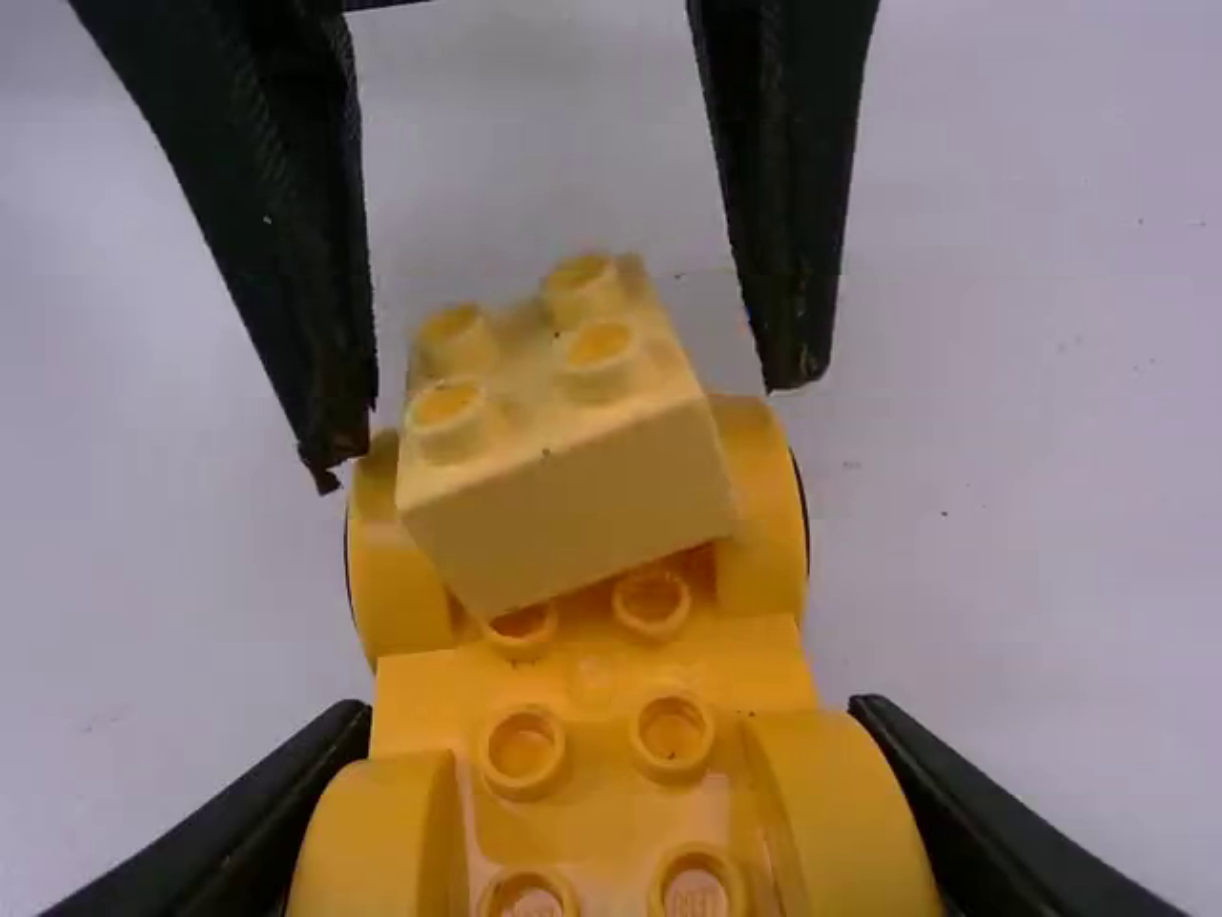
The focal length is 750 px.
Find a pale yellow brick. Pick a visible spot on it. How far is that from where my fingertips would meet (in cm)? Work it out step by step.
Where the fingertips would meet: at (618, 742), depth ≈ 9.5 cm
Pale yellow brick: at (573, 499), depth ≈ 7.8 cm
Ahead = object depth - fingertip depth = 7.8 - 9.5 = -1.7 cm
Right of the fingertips ≈ -0.5 cm
Down from the fingertips ≈ -3.1 cm
Distance = sqrt(ahead^2 + right^2 + down^2) = sqrt((-1.7)^2 + (-0.5)^2 + (-3.1)^2) = 3.6 cm
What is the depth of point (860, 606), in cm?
11.3
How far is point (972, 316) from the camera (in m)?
0.154
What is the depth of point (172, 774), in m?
0.101
